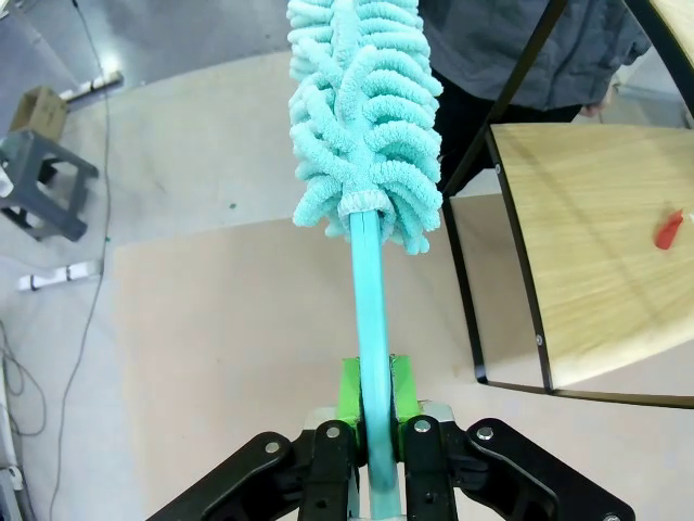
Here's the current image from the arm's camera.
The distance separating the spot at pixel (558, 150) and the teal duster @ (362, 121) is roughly 22.8 centimeters.
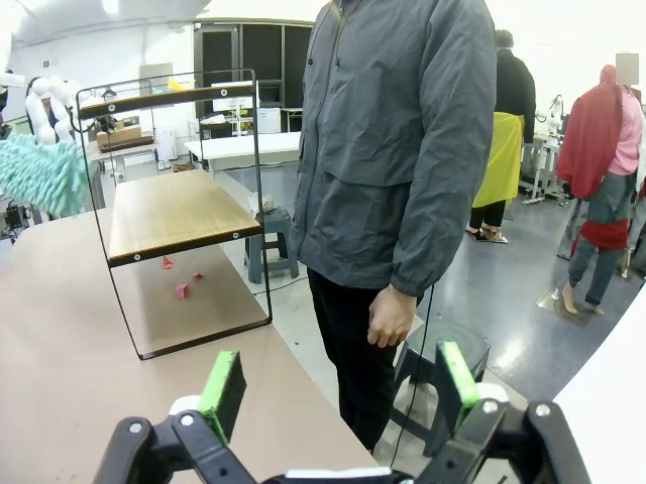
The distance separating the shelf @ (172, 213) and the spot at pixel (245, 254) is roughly 211.3 centimeters.
